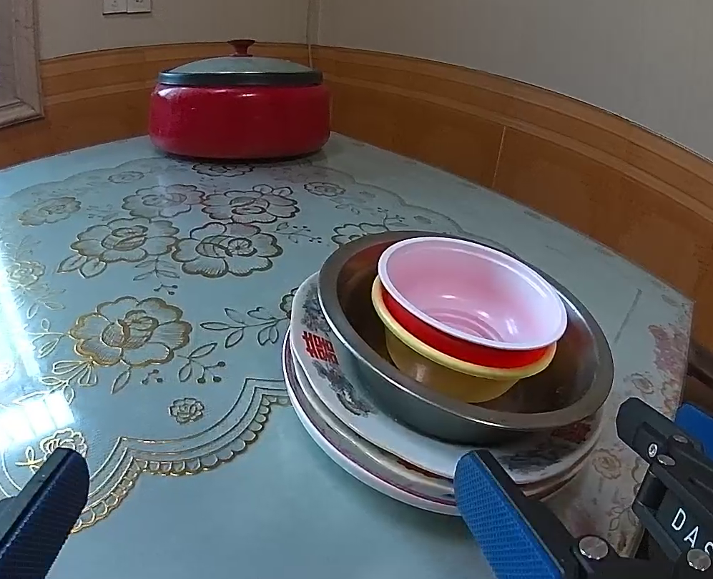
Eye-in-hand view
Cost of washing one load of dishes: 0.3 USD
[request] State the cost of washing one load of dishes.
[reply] 0.3 USD
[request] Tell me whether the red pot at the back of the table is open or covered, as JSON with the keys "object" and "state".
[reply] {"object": "red pot", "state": "covered"}
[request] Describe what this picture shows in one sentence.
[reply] A stack of plates with a metal basin and small colourful bowls sits on a patterned table, with a red pot behind it and gripper fingers in the foreground.
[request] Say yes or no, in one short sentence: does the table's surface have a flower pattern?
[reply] Yes, the table's surface has a flower pattern.
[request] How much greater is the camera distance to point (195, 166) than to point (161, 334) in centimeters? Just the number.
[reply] 34.1
